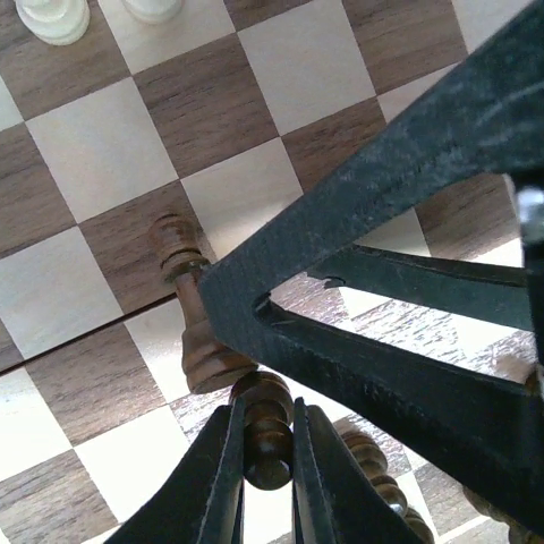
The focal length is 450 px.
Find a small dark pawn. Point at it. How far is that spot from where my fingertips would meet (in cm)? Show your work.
Where the fingertips would meet: at (270, 428), depth ≈ 9.6 cm
Small dark pawn: at (262, 390), depth ≈ 9.7 cm
Forward = object depth - fingertip depth = 9.7 - 9.6 = 0.1 cm
Right of the fingertips ≈ -0.2 cm
Down from the fingertips ≈ -0.8 cm
Total distance = √(forward² + right² + down²) = √(0.1² + (-0.2)² + (-0.8)²) = 0.8 cm
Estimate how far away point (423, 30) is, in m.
0.126
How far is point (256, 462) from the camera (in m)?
0.082
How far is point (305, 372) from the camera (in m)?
0.076
